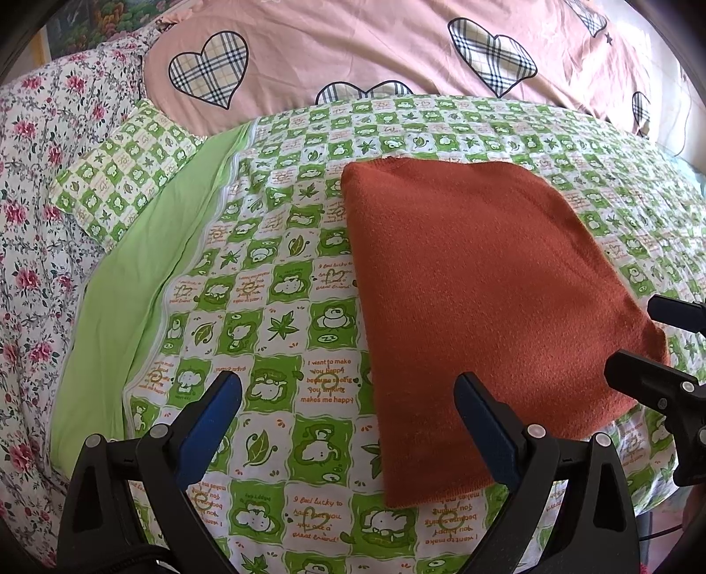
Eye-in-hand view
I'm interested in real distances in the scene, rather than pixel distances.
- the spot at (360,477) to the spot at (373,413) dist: 4.6 cm
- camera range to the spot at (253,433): 17.2 cm
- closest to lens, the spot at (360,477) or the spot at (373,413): the spot at (360,477)
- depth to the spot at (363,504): 13.3 cm
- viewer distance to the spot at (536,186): 23.5 cm
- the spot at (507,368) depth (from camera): 14.7 cm
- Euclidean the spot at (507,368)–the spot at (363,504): 12.5 cm
